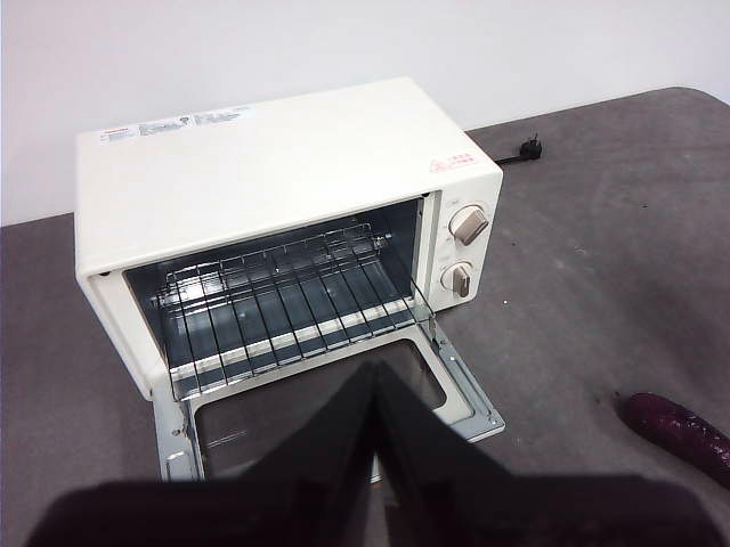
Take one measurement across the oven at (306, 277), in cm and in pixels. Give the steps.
Real span ≈ 35.8 cm
Endpoints: (95, 309), (484, 252)
Span in pixels = √((484 − 95)² + (309 − 252)²) = 393 px
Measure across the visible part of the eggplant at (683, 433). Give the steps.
Real span ≈ 4.1 cm
Endpoints: (672, 453), (695, 415)
Span in pixels = √((695 − 672)² + (453 − 415)²) = 44 px
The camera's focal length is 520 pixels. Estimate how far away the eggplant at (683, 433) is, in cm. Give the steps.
Depth = focal length × real span ÷ span in pixels = 520 × 4.1 ÷ 44 = 48.5 cm
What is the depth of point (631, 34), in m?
0.909
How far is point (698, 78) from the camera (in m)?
1.052
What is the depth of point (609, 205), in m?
0.765
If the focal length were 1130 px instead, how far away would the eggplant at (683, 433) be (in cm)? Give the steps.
Depth = focal length × real span ÷ span in pixels = 1130 × 4.1 ÷ 44 = 105.3 cm
